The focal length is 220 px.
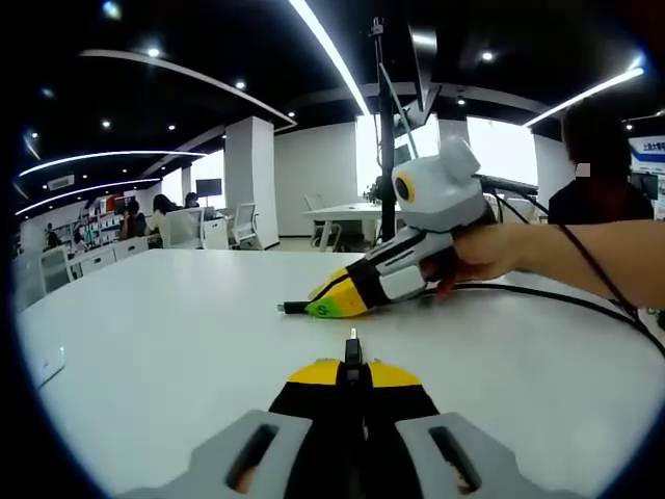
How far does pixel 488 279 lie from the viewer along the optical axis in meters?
0.191

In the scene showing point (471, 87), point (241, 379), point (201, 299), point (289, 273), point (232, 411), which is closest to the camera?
point (232, 411)

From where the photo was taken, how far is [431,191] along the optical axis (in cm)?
15.8

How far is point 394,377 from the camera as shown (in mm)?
81

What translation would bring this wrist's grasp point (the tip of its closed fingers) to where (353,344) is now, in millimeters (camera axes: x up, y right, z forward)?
(-3, 5, 1)

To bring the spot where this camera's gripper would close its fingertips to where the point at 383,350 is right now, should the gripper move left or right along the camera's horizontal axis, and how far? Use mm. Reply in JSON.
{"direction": "right", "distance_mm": 27}

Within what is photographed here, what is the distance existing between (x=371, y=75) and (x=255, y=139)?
2.279 meters

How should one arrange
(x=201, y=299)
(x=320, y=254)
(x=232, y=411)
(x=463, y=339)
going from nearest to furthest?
(x=232, y=411) → (x=463, y=339) → (x=201, y=299) → (x=320, y=254)

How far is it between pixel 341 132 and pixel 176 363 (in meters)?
4.868

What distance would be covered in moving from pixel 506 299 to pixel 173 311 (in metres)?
0.379

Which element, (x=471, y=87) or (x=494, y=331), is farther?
(x=471, y=87)

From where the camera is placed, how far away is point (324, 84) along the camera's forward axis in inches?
110.09

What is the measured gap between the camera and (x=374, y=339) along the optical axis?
158mm

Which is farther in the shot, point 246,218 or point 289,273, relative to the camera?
point 246,218

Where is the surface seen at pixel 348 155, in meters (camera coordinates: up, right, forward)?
(2.086, -0.029, 4.248)

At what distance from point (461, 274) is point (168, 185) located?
7824mm

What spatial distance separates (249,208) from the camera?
2.852 m

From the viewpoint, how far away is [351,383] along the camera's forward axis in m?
0.097

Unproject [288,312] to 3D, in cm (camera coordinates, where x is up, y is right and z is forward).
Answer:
(-5.3, -5.7, 19.2)

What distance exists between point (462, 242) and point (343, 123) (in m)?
4.844

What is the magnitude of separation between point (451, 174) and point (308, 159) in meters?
4.900

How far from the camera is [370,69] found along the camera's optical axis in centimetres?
235.6

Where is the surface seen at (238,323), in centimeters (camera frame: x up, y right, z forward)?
(-6.4, -10.4, 17.9)

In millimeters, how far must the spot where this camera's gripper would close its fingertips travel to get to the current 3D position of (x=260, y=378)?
62

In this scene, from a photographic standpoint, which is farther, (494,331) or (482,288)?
(482,288)

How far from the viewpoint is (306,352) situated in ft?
0.474

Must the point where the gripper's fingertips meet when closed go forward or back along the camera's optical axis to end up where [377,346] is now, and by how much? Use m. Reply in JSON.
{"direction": "forward", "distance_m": 0.025}
